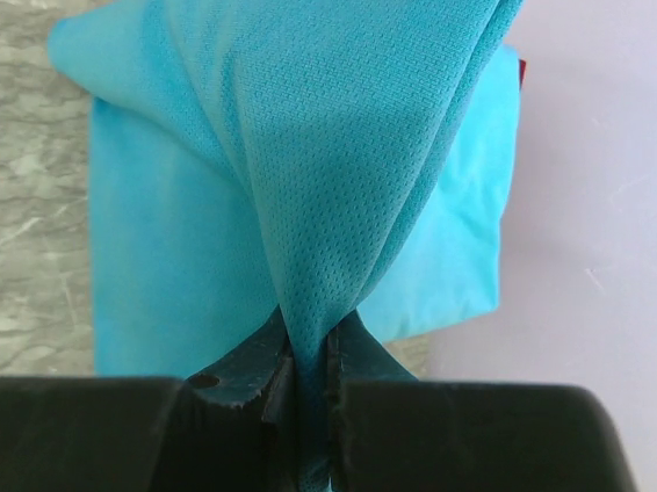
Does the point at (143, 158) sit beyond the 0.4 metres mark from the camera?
no

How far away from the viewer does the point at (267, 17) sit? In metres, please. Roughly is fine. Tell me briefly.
Depth: 0.12 metres.

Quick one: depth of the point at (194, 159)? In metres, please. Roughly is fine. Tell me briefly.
0.17 metres, roughly.

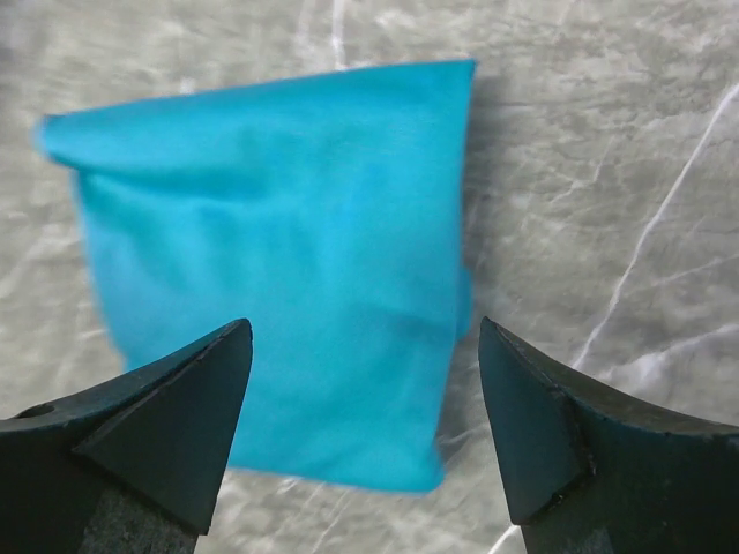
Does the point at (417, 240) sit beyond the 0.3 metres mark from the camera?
no

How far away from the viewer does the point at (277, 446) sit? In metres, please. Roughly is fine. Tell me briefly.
Depth: 0.24 metres.

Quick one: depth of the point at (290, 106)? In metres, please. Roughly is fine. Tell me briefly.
0.20 metres, roughly.

